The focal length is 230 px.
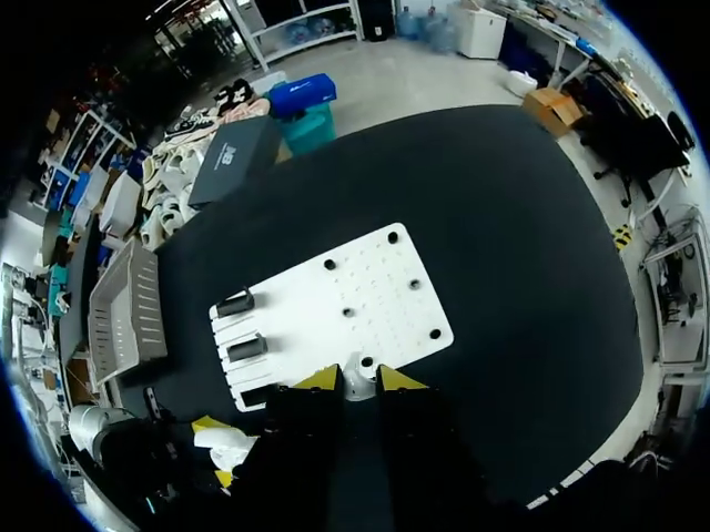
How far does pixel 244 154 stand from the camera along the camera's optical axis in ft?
1.77

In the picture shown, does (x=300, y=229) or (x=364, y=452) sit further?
(x=300, y=229)

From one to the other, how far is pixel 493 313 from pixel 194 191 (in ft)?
2.52

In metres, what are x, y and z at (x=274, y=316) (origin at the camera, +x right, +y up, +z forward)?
(-0.107, -0.048, 0.278)

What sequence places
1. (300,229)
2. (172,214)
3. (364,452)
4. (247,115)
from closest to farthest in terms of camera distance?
(364,452)
(300,229)
(172,214)
(247,115)

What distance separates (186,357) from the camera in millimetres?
297

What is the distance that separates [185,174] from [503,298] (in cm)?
98.9

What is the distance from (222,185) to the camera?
0.52 meters

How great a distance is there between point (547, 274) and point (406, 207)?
21.7 cm

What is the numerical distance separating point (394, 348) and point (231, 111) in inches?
46.04

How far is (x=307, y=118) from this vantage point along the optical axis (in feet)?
3.13

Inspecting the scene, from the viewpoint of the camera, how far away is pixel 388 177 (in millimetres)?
302

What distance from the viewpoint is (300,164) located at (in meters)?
0.33

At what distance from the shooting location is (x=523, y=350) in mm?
230

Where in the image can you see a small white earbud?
(357, 385)

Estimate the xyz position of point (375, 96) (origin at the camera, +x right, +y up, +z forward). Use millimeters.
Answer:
(116, 1349, 1352)

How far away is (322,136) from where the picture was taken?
3.325 ft

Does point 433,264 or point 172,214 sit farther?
point 172,214
